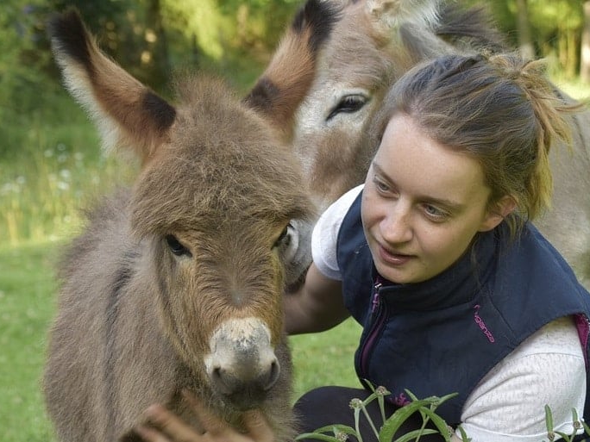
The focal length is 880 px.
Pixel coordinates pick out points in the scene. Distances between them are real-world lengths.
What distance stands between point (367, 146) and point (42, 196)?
29.1 ft

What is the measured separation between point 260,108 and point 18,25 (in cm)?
1615

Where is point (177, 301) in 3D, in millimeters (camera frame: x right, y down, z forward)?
(-369, 254, 2750)

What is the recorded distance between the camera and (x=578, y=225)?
4332 mm

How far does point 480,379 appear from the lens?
274cm

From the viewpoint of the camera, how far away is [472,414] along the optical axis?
2730 mm

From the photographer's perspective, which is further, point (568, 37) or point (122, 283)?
point (568, 37)

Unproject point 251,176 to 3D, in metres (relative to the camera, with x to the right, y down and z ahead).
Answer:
(-0.13, -0.13, 2.62)

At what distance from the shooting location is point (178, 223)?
2570 millimetres

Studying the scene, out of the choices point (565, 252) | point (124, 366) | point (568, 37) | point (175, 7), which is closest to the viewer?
point (124, 366)

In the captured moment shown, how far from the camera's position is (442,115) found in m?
2.60

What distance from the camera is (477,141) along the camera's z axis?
2.57m

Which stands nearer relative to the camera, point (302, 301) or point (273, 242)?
point (273, 242)

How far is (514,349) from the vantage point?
2682 millimetres

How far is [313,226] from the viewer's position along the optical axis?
11.6 feet

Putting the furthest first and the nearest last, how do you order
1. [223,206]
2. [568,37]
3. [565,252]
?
1. [568,37]
2. [565,252]
3. [223,206]

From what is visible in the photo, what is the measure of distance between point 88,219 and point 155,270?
56.1 inches

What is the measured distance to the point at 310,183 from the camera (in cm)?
408

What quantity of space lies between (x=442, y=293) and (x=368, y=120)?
1.68m

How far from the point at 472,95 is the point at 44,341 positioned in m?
2.65

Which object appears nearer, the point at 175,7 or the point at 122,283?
the point at 122,283

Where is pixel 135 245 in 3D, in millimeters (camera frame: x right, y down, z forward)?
(-604, 95, 3334)

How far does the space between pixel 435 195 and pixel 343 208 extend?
0.91m
